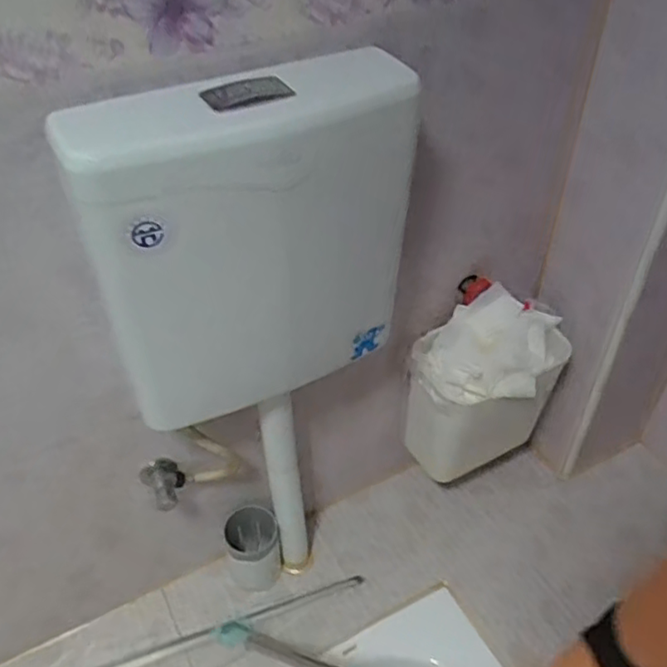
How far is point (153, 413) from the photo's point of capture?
79.8 centimetres

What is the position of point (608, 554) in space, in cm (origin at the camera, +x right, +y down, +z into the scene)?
(54.7, 44.0, 129.7)

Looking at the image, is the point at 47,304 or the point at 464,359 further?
the point at 464,359

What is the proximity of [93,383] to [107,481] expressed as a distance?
8.07 inches

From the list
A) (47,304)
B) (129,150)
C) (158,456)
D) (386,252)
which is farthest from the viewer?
(158,456)

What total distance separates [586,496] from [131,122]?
116.8cm

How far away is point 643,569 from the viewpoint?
50.50 inches

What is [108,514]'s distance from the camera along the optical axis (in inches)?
39.87

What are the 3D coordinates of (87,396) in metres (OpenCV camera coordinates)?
(-0.325, 0.083, 0.862)

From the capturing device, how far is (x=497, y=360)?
1.065m

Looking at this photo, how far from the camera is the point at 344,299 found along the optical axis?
0.849 m

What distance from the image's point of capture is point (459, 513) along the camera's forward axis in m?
1.312

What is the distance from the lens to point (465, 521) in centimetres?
130.8

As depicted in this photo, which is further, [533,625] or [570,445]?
[570,445]

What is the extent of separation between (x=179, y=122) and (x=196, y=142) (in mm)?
23

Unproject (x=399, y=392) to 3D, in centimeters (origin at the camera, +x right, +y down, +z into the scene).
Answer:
(12.4, 11.2, 122.7)

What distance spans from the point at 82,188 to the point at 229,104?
0.176m

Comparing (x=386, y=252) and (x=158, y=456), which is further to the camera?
(x=158, y=456)

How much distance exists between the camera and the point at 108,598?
1.141 m

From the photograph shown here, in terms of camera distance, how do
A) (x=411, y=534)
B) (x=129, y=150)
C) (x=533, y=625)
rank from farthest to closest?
(x=411, y=534) → (x=533, y=625) → (x=129, y=150)

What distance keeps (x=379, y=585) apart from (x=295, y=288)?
0.657m

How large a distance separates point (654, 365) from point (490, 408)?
0.611 meters

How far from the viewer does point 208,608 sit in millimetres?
1151
